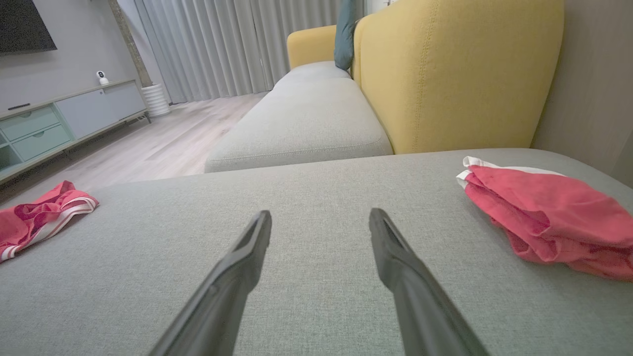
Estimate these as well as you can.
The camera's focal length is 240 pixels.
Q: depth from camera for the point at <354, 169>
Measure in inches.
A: That's 17.8 in.
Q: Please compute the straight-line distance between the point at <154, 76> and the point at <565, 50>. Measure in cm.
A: Close to 431.4 cm.
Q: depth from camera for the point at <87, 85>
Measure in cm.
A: 245.2 cm, roughly.
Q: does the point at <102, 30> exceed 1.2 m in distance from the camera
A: yes
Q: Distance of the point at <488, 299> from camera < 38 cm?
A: yes
